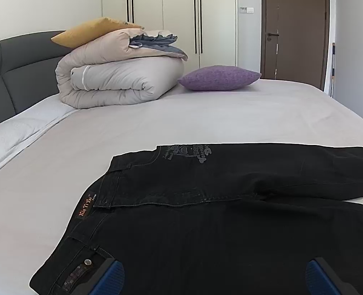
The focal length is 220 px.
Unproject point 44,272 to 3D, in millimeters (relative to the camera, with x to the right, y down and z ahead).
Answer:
(-216, 169, 247)

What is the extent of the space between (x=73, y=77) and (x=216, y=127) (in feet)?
3.005

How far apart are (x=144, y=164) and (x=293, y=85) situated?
1175 mm

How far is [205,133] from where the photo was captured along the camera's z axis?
0.616 m

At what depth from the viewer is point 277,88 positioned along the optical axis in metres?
1.118

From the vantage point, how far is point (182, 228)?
0.968 feet

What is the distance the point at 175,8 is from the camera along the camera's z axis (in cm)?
244.8

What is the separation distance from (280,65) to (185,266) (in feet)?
9.538

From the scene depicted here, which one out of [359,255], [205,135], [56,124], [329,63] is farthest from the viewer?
[329,63]

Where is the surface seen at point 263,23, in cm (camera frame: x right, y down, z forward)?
(94.0, -165.3, 237.4)

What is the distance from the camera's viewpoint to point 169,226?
11.97 inches

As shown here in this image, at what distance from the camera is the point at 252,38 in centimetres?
250.7

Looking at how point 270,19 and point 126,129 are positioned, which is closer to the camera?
point 126,129

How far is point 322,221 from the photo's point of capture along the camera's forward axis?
0.256 metres

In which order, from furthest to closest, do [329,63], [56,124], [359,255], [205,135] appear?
1. [329,63]
2. [56,124]
3. [205,135]
4. [359,255]

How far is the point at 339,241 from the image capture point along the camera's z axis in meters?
0.225

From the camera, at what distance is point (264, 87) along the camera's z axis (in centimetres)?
118.0

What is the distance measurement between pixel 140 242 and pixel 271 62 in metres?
2.877

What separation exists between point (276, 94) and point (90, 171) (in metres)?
0.907

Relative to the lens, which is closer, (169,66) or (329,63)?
(169,66)

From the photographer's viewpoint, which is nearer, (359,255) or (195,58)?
(359,255)

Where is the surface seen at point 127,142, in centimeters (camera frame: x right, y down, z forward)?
(-15.5, -1.7, 62.5)

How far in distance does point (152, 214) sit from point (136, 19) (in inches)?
118.91
